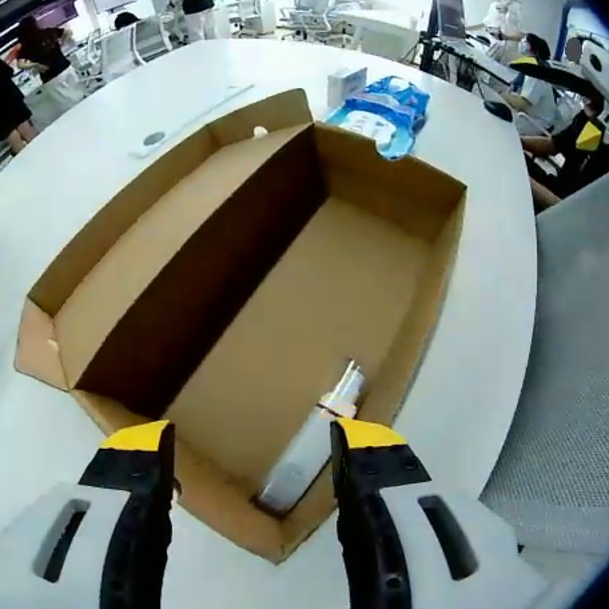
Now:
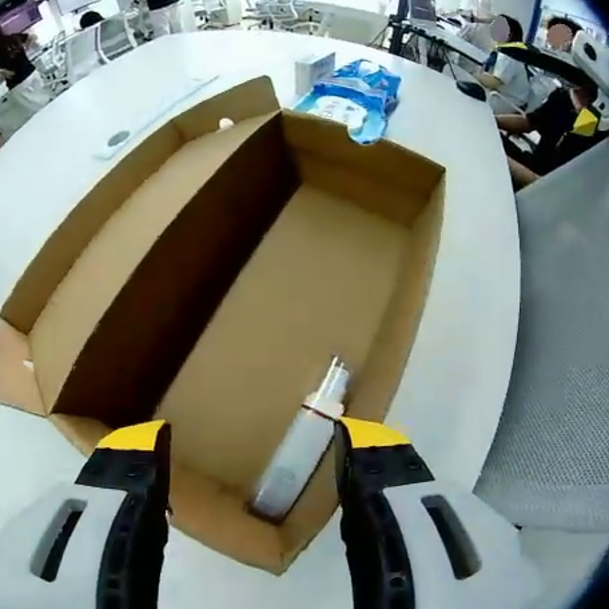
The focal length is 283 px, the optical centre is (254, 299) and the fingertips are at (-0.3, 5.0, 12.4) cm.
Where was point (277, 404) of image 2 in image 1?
[293, 402]
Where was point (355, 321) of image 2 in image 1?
[373, 328]
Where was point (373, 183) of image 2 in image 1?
[397, 198]
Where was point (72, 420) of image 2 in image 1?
[94, 398]
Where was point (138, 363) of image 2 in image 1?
[161, 353]
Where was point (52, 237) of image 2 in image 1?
[87, 226]
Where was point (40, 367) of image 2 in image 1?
[64, 348]
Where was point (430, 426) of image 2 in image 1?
[439, 434]
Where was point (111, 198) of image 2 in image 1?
[145, 194]
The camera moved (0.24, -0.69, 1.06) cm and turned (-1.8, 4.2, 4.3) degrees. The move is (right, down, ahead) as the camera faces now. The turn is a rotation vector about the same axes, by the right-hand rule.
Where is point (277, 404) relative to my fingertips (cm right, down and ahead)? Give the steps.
In image 1: (293, 402)
Lens distortion: small
With the camera's turn undone = (293, 402) rotated by (1.8, -4.2, -4.3) degrees = (279, 389)
Shift in y = 389 - 404 = -15 px
Pixels from centre = 389 - 299 = 90 px
Depth = (focal length * move down - pixels from centre * move ahead) / shift = (283 * (-0.69) - 90 * 1.06) / (-15) = (-195.27 - 95.4) / (-15) = -290.67 / (-15) = 19.4 cm
Right of the camera: about 1.6 cm
Down from the camera: about 7.6 cm
Offset = (right, down, depth) - fingertips = (1.6, 7.6, 19.4) - (-0.3, 5.0, 12.4) = (1.9, 2.6, 7.0) cm
Between the fingers? no
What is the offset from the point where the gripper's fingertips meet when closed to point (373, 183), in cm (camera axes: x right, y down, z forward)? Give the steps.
In image 1: (397, 198)
Lens distortion: too large to triangulate
Depth: about 22.8 cm
Right of the camera: about 10.9 cm
Down from the camera: about -10.7 cm
Offset = (right, down, depth) - fingertips = (10.9, -10.7, 22.8) - (-0.3, 5.0, 12.4) = (11.2, -15.7, 10.4) cm
Between the fingers? no
